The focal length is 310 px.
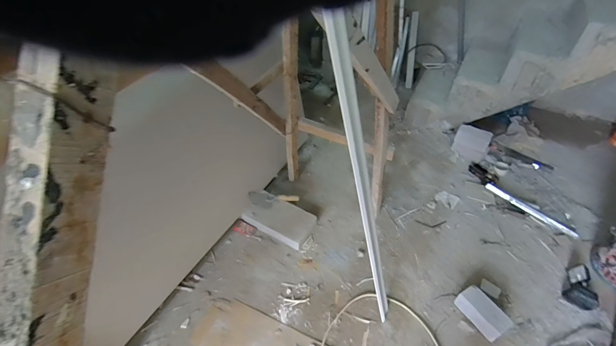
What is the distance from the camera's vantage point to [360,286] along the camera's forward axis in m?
1.50

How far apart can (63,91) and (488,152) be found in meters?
2.32

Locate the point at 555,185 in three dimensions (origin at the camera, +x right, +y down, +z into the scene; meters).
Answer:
(1.587, 0.080, 1.981)

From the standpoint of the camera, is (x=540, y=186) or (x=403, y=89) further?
(x=403, y=89)

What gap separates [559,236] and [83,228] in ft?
7.09

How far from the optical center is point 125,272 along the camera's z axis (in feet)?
4.26

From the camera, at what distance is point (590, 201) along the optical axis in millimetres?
1877

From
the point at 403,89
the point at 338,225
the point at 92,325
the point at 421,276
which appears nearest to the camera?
the point at 92,325

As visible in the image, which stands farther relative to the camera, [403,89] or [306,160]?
[403,89]

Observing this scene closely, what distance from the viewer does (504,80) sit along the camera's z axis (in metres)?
1.87

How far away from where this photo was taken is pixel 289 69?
132.7 centimetres

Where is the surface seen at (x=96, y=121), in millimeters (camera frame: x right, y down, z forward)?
(-186, -46, 272)

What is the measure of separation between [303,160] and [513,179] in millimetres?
1368

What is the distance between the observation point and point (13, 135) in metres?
0.24

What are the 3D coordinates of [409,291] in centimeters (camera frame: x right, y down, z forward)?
(49.2, 57.4, 149.6)

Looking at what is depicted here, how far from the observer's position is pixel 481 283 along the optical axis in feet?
5.03

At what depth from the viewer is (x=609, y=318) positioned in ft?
4.67

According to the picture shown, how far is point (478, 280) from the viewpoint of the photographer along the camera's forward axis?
154.9cm

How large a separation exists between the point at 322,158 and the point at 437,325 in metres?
1.17

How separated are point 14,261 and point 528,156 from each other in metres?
2.61

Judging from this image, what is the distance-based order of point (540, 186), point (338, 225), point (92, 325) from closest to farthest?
point (92, 325), point (338, 225), point (540, 186)

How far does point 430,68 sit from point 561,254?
1618 mm

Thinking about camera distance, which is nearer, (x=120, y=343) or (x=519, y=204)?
(x=120, y=343)
